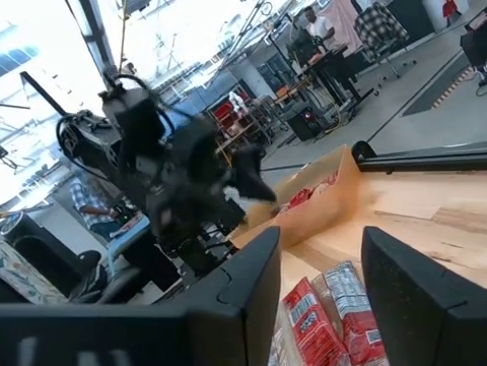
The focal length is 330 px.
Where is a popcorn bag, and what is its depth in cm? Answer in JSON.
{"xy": [319, 192], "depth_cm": 57.9}
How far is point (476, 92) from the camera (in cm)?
291.9
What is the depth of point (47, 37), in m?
3.476
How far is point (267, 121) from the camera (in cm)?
518.2
